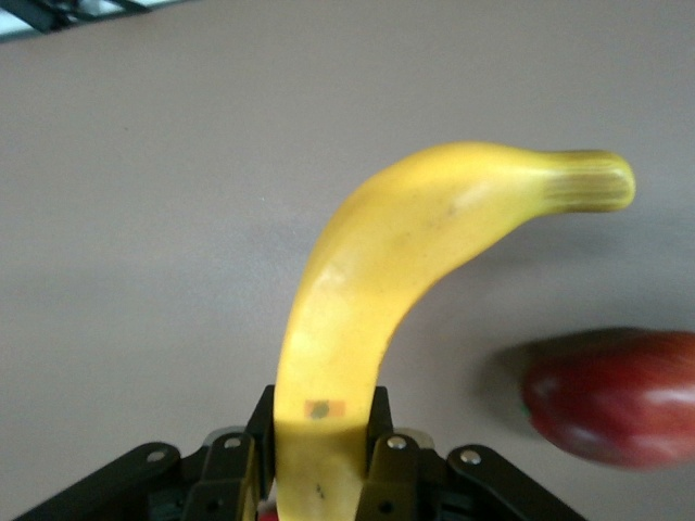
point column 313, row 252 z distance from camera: 13cm.
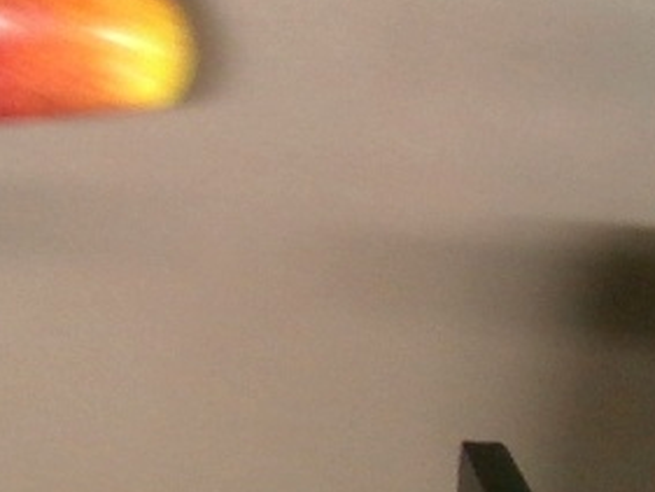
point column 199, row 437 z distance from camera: 38cm.
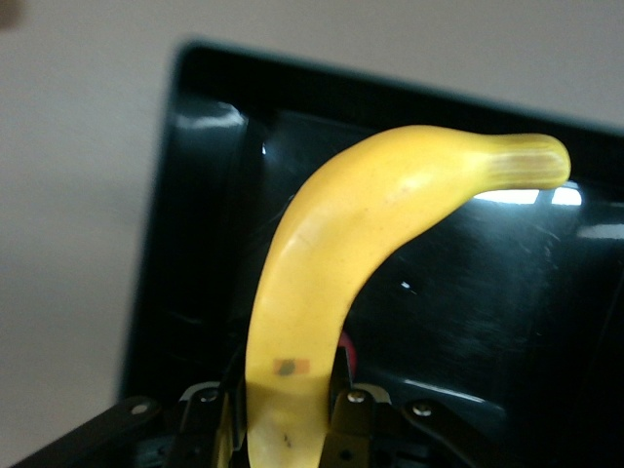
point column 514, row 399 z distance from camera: 29cm.
